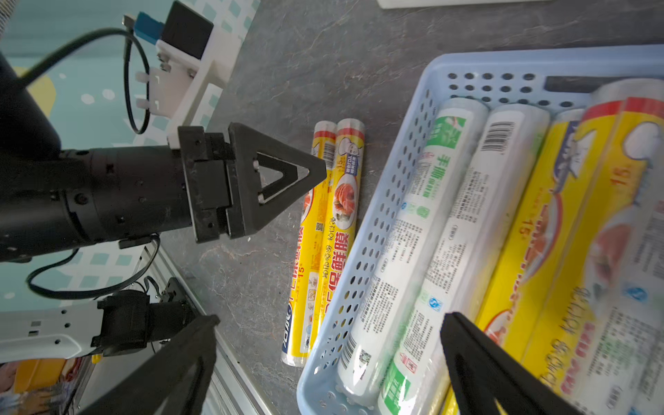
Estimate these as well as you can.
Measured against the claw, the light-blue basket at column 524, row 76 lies right.
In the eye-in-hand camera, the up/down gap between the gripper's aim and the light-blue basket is 3 inches up.
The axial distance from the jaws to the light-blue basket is 6 inches.
